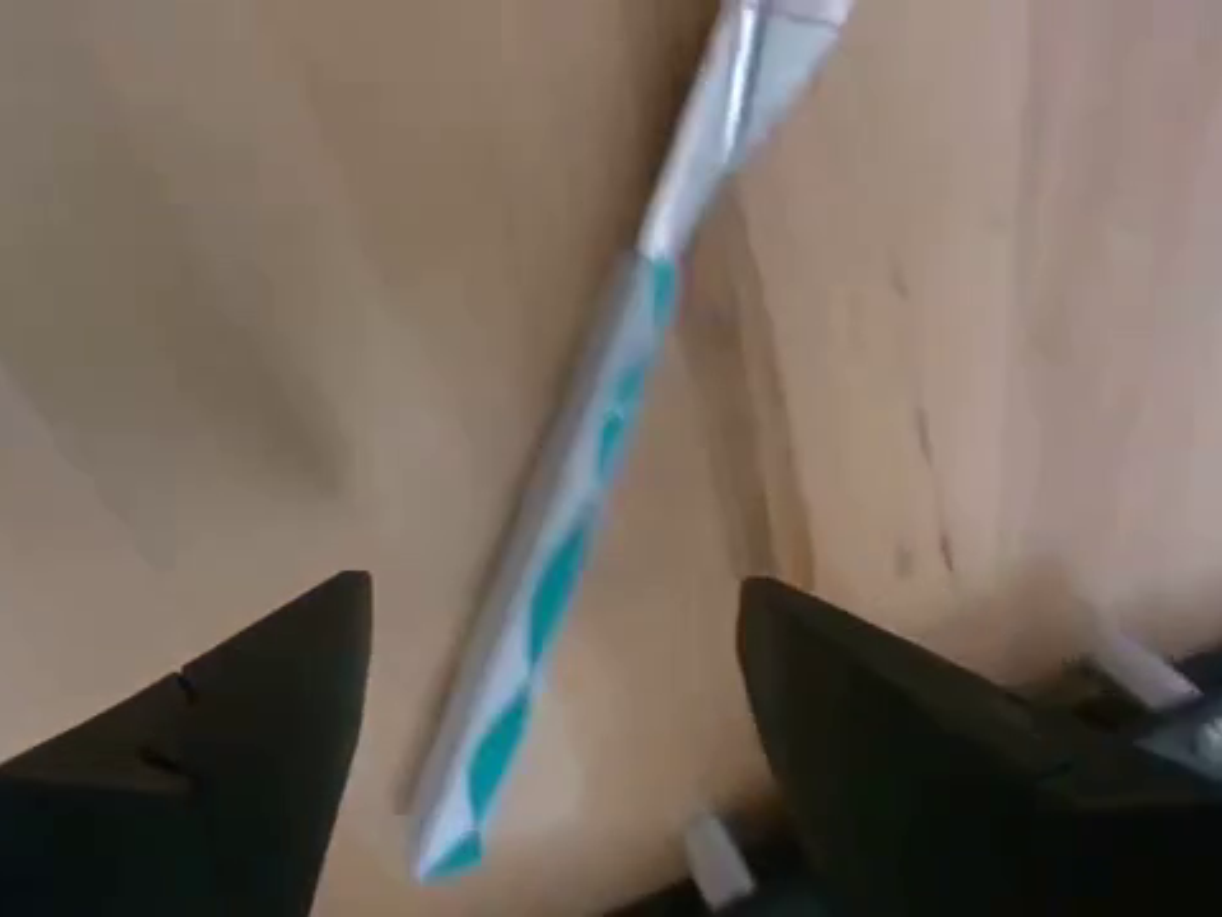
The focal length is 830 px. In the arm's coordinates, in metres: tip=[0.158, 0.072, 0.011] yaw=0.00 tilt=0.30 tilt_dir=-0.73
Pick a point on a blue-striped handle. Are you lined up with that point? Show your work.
Blue-striped handle: pixel (576, 533)
Going straight down, the gripper lands at: (521, 489)
Offset right in the image ≈ 0.010 m
Offset up in the image ≈ -0.011 m
Image right, in the arm's axes = (cos(yaw), sin(yaw)) = (cos(0.00), sin(0.00)) = (1.000, 0.000)
Image up, in the arm's axes = (-sin(yaw), cos(yaw)) = (0.000, 1.000)
Move = offset right × image right + offset up × image up = 0.010 × (1.000, 0.000) + (-0.011) × (0.000, 1.000) = (0.010, -0.011) m
Target = tip + move = (0.158, 0.072) + (0.010, -0.011) = (0.168, 0.061) m
Distance to move = √(0.010² + (-0.011)²) = 0.015 m
Lined up (within 0.02 m)? 0.015 < 0.02, so yes
